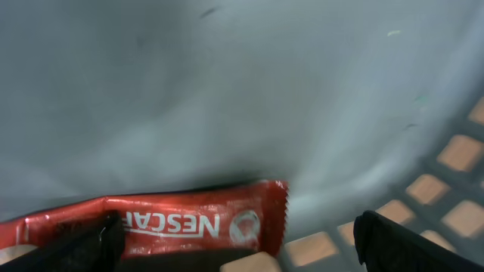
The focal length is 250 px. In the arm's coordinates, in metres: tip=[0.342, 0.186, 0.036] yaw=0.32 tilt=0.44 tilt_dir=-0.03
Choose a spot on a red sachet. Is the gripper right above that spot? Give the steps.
Red sachet: pixel (189, 222)
Where the gripper would land: (230, 204)
Error right in the picture ≈ -0.017 m
Error up in the picture ≈ -0.004 m
Picture right, in the arm's axes = (cos(yaw), sin(yaw)) = (cos(0.32), sin(0.32)) = (0.949, 0.315)
Picture up, in the arm's axes = (-sin(yaw), cos(yaw)) = (-0.315, 0.949)
Move = error right × picture right + error up × picture up = -0.017 × (0.949, 0.315) + (-0.004) × (-0.315, 0.949) = (-0.015, -0.009) m
Target = tip + move = (0.342, 0.186) + (-0.015, -0.009) = (0.327, 0.177) m
Length of the move = √((-0.015)² + (-0.009)²) = 0.017 m
Lined up (within 0.02 m)? 0.017 < 0.02, so yes
